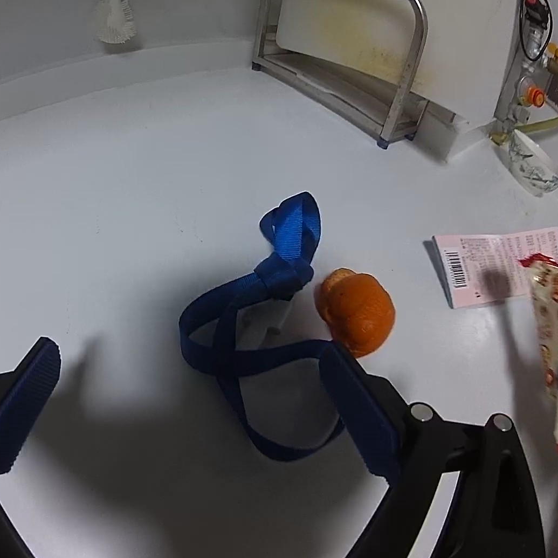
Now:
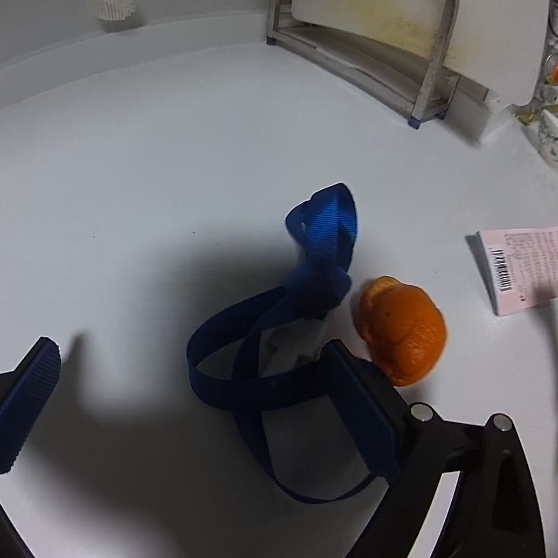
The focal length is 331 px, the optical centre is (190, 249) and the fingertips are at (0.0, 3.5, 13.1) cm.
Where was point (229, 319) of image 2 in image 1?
[211, 302]
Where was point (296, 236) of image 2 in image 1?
[268, 236]
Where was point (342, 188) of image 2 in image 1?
[306, 196]
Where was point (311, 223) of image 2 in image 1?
[280, 225]
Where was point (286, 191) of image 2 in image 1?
[261, 199]
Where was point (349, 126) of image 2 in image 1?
[321, 146]
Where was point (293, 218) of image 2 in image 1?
[265, 222]
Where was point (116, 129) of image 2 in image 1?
[115, 142]
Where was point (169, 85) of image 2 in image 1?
[162, 106]
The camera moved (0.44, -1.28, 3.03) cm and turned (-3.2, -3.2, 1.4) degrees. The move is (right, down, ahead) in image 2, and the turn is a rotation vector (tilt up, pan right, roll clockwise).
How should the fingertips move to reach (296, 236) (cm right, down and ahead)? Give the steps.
Match in image 1: (268, 236)
Lens distortion: small
With the camera's turn undone = (268, 236) rotated by (3.2, 3.2, -1.4) degrees = (288, 215)
Shift in y = 215 - 236 = -21 px
Pixels from centre = 215 - 249 = -34 px
Depth = (focal length * move down - pixels from centre * move ahead) / shift = (331 * (-1.28) - (-34) * 3.03) / (-21) = (-423.68 - (-103.02)) / (-21) = -320.66 / (-21) = 15.3 cm
Right of the camera: about 5.1 cm
Down from the camera: about -0.6 cm
Offset = (right, down, depth) - fingertips = (5.1, -0.6, 15.3) - (0.0, 3.5, 13.1) = (5.1, -4.1, 2.2) cm
Between the fingers? no
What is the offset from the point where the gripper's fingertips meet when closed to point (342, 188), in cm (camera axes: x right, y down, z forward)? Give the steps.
Match in image 1: (306, 196)
Lens distortion: too large to triangulate
Depth: about 14.1 cm
Right of the camera: about 7.1 cm
Down from the camera: about -2.9 cm
Offset = (right, down, depth) - fingertips = (7.1, -2.9, 14.1) - (0.0, 3.5, 13.1) = (7.1, -6.4, 1.0) cm
Between the fingers? no
